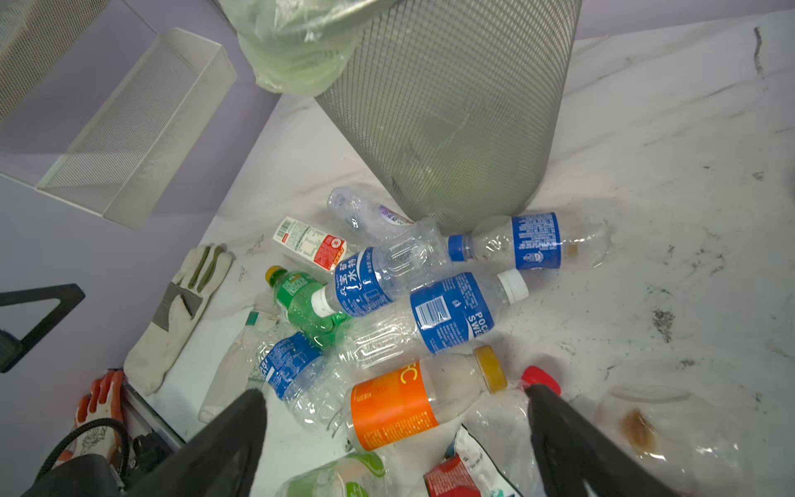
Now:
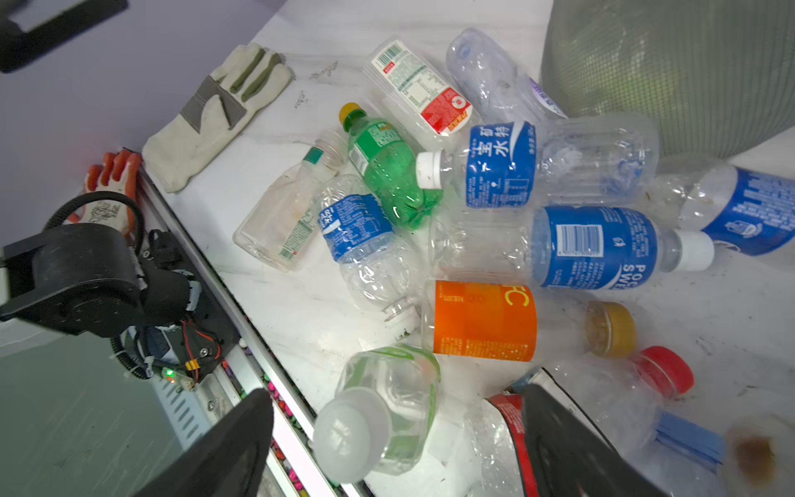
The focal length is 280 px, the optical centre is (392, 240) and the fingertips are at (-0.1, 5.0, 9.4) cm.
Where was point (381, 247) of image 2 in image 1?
[311, 373]
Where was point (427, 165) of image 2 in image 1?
[318, 301]
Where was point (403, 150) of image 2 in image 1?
[309, 291]
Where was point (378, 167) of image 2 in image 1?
[294, 311]
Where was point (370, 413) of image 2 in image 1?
out of view
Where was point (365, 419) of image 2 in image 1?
out of view
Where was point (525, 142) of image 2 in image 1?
[364, 265]
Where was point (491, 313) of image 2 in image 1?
[392, 396]
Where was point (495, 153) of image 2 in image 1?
[349, 280]
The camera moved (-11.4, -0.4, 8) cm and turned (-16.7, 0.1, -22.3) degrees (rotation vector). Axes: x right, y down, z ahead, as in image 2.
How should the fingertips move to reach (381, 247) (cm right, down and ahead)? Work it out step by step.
Same point in image 1: (311, 373)
Lens distortion: small
Corrected for the turn = (311, 373) rotated by (16.7, -0.1, 22.3) degrees = (290, 248)
Disparity in x = 290 − 381 = -91 px
Pixels from centre = 290 − 392 = -102 px
Depth = (focal length × move right − pixels from centre × move ahead) ÷ disparity = (280 × (-11.4) − (-102) × 8) ÷ (-91) = (-3192 − (-816)) ÷ (-91) = -2376 ÷ (-91) = 26.1 cm
Right of the camera ≈ -1.1 cm
Down from the camera ≈ 0.5 cm
From the fingertips = (right, down, depth) − fingertips = (-1.1, 0.5, 26.1) − (-0.1, 5.0, 9.4) = (-1.0, -4.5, 16.7) cm
Between the fingers? no
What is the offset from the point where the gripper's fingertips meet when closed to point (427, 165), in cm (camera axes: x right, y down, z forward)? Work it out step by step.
Same point in image 1: (318, 301)
Lens distortion: small
Corrected for the turn = (318, 301) rotated by (16.7, -0.1, 22.3) degrees = (316, 188)
Disparity in x = 316 − 427 = -111 px
Pixels from centre = 316 − 392 = -76 px
Depth = (focal length × move right − pixels from centre × move ahead) ÷ disparity = (280 × (-11.4) − (-76) × 8) ÷ (-111) = (-3192 − (-608)) ÷ (-111) = -2584 ÷ (-111) = 23.3 cm
Right of the camera ≈ 2.9 cm
Down from the camera ≈ -5.9 cm
From the fingertips = (right, down, depth) − fingertips = (2.9, -5.9, 23.3) − (-0.1, 5.0, 9.4) = (3.0, -10.9, 13.9) cm
Between the fingers? no
